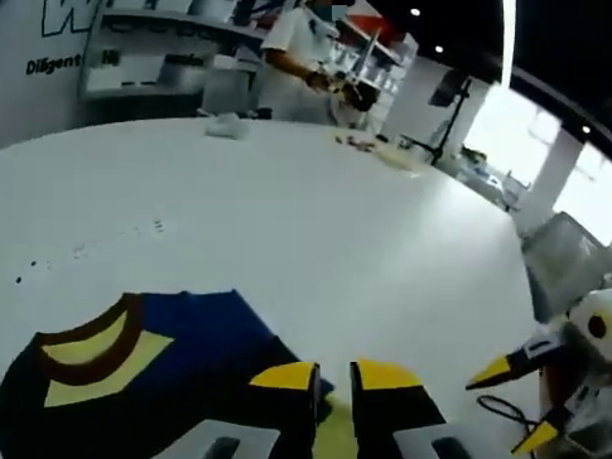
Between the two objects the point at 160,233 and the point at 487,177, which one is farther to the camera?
the point at 487,177

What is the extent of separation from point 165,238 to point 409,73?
567.4 cm

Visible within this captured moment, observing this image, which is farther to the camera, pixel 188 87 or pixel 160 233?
pixel 188 87

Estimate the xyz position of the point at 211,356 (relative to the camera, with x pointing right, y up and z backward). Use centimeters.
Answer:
(-8.8, -11.1, -21.1)

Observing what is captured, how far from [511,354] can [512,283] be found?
0.476 meters

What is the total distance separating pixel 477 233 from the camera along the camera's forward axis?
29.46 inches

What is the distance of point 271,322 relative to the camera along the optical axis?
10.73 inches

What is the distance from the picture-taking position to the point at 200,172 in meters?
0.513

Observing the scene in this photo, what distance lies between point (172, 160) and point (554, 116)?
6.108m

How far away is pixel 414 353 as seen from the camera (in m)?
0.281

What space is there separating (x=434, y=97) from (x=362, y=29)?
8.698 feet

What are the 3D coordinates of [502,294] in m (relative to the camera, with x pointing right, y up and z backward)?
(0.431, -0.143, -0.464)

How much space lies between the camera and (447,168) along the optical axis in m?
2.755

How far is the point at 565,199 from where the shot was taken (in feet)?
11.082

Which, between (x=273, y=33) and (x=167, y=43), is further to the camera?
(x=167, y=43)

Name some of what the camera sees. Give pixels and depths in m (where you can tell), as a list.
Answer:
- shirt [135,399]
- round white table [312,228]: 0.459 m

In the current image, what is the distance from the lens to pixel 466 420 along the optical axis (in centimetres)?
20.3

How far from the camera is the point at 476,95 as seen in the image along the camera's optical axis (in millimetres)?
4151
